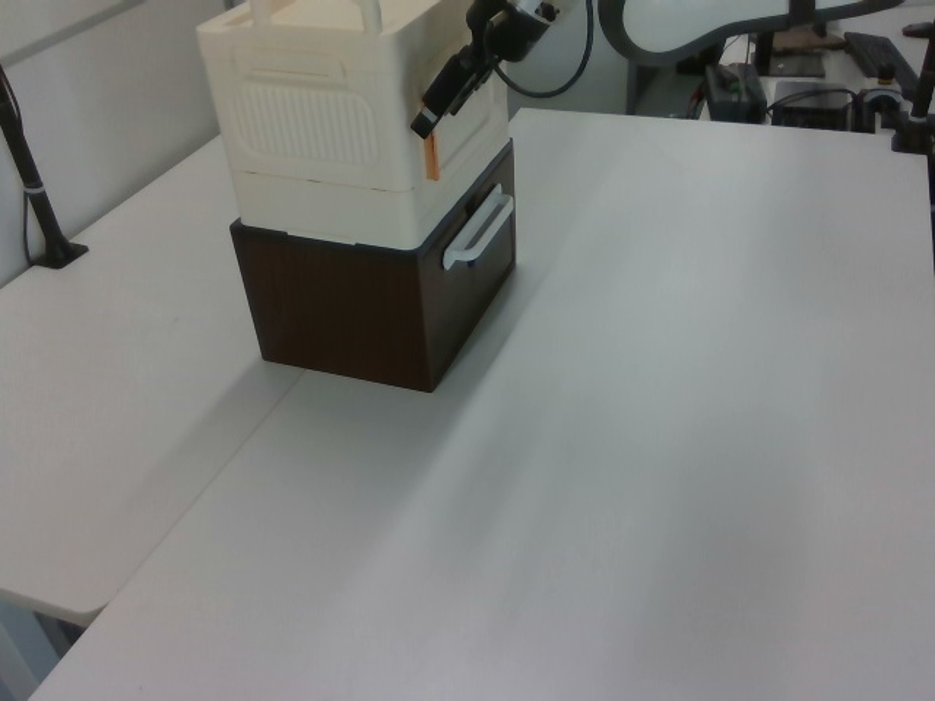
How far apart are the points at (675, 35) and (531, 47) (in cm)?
19.0
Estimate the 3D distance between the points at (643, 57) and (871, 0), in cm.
18.7
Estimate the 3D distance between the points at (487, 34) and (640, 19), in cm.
18.6
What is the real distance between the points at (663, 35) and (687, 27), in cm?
2.0
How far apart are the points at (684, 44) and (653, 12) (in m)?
0.042
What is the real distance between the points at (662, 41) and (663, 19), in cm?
1.9
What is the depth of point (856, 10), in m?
0.742
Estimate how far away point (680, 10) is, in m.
0.738
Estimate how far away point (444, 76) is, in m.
0.885
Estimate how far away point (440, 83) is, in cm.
89.1
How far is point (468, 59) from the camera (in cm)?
89.3
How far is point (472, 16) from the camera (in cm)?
88.6
